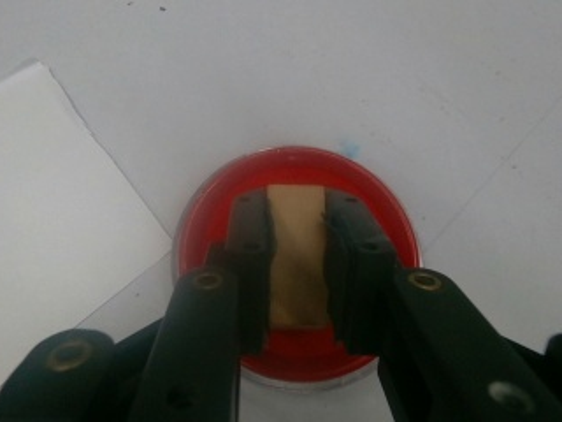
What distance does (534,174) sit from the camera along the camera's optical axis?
155 mm

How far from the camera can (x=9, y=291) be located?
123 mm

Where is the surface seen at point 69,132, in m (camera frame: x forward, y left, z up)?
(0.147, 0.084, 0.031)

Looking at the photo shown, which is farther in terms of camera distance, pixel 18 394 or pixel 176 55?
pixel 176 55

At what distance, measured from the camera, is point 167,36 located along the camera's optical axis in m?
0.17

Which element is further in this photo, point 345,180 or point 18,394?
point 345,180

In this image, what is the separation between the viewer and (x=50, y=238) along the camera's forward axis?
0.13 meters

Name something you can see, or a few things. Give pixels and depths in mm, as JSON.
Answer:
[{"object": "tan wooden block", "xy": [295, 255], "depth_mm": 97}]

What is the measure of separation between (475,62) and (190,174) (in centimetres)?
13.7

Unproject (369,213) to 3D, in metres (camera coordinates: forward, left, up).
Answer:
(0.093, -0.021, -0.001)

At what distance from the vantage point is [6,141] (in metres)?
0.14

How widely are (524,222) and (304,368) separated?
0.10m

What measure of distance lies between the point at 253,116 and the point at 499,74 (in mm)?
112

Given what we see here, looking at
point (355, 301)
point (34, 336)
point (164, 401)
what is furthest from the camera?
point (34, 336)

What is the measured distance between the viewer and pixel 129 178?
0.14m

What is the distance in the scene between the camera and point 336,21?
0.587 feet

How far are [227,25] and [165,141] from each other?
6.6 cm

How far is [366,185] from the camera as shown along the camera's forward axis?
13.1 cm
